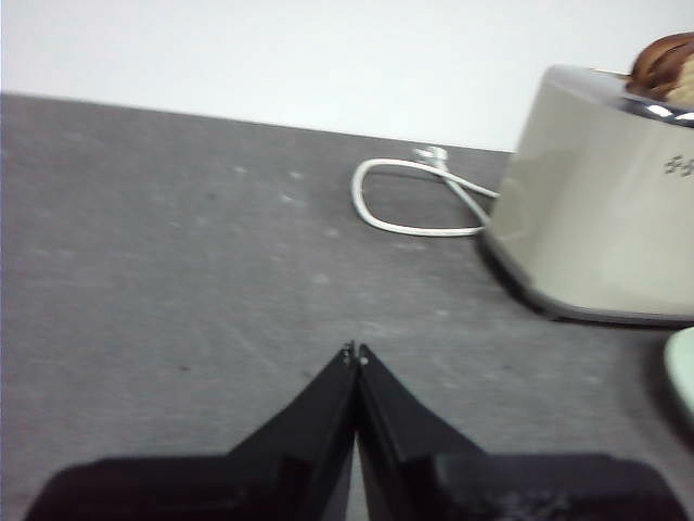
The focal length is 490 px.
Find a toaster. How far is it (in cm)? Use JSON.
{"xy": [598, 212], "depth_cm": 36.0}
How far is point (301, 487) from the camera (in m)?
0.07
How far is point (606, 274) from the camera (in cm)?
38.1
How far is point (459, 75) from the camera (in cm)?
76.7
